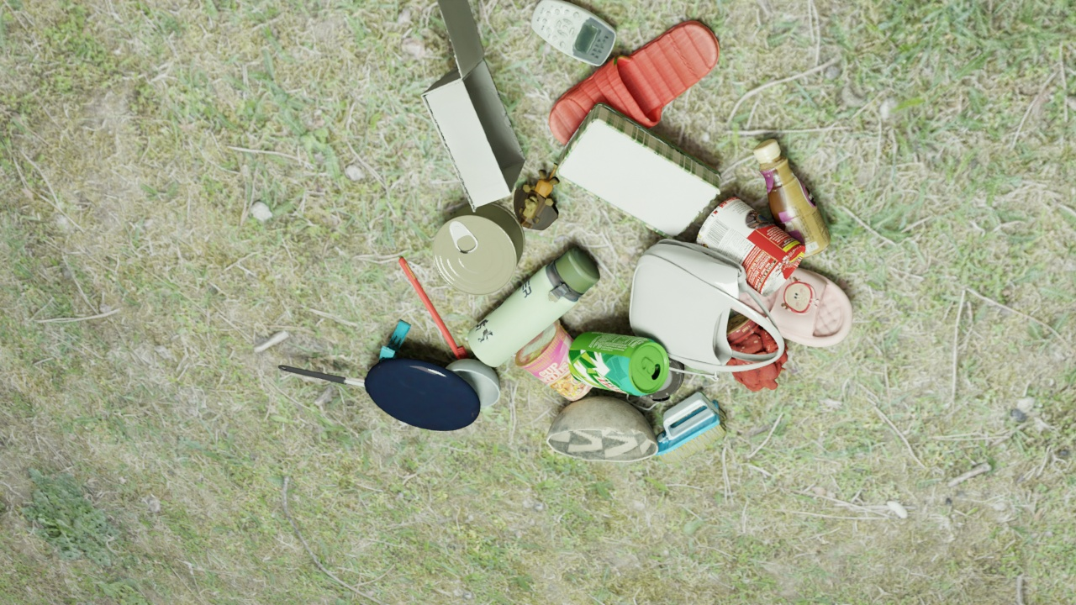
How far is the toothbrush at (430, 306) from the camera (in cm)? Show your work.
Opposite edges: (398, 259), (464, 358)
True span parallel to the image plane: about 19.5 cm
Span in pixels = sqrt((464 - 398)^2 + (358 - 259)^2) = 119 px
Focal length: about 770 px
Distance from the camera = focal length * true span / span in pixels = 770 * 19.5 / 119 = 126.2 cm
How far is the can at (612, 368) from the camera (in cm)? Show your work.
Opposite edges: (568, 356), (669, 370)
True span parallel to the image plane: about 14.9 cm
Span in pixels = sqrt((669 - 568)^2 + (370 - 356)^2) = 102 px
Distance from the camera = focal length * true span / span in pixels = 770 * 14.9 / 102 = 112.5 cm
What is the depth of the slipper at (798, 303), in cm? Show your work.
Opposite edges: (793, 271), (840, 342)
True span parallel to the image plane: about 12.0 cm
Span in pixels = sqrt((840 - 793)^2 + (342 - 271)^2) = 85 px
Distance from the camera = focal length * true span / span in pixels = 770 * 12.0 / 85 = 108.7 cm
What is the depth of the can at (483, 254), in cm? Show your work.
Opposite edges: (431, 246), (524, 246)
True span parallel to the image plane: about 13.9 cm
Span in pixels = 524 - 431 = 93 px
Distance from the camera = focal length * true span / span in pixels = 770 * 13.9 / 93 = 115.1 cm
